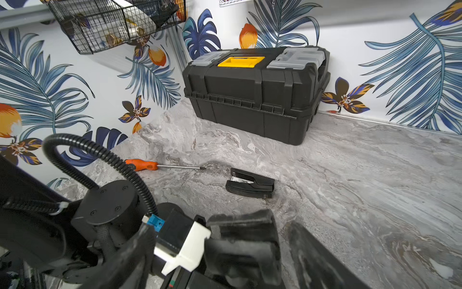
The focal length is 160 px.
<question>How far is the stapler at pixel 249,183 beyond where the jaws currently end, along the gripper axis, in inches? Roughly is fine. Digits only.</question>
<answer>8</answer>
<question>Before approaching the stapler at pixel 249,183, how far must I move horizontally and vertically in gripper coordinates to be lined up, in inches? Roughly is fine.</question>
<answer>2 right and 6 down</answer>
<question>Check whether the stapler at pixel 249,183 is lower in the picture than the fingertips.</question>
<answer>no</answer>
